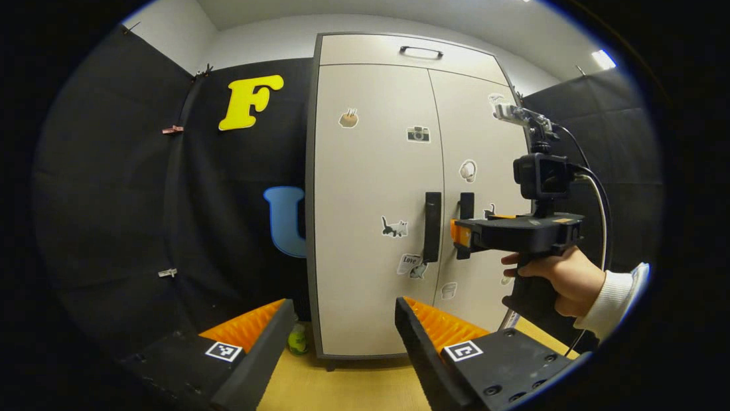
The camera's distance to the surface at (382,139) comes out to 0.397m.
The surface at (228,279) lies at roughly 0.749m from the camera.
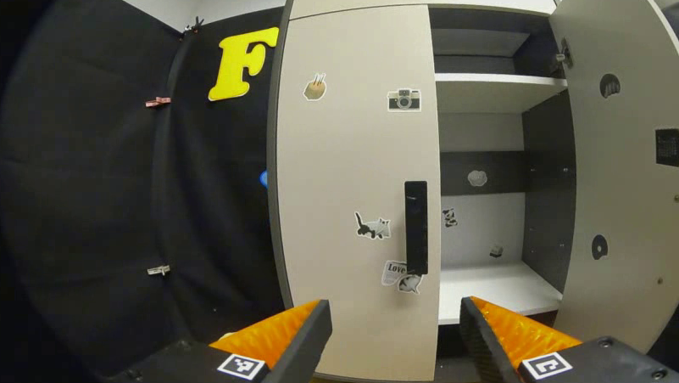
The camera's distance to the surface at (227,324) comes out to 0.991m.
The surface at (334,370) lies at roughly 0.474m from the camera.
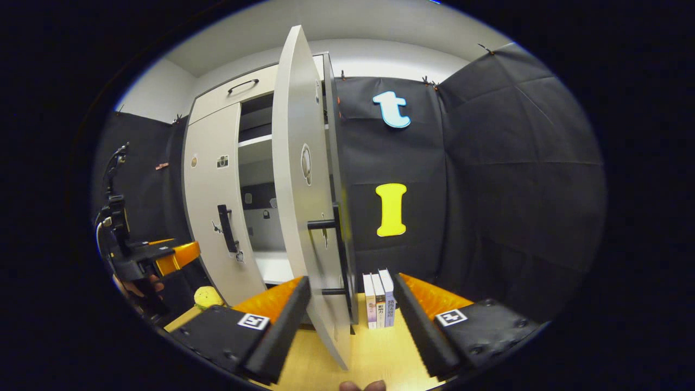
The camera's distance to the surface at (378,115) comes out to 0.784m.
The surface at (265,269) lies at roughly 0.467m from the camera.
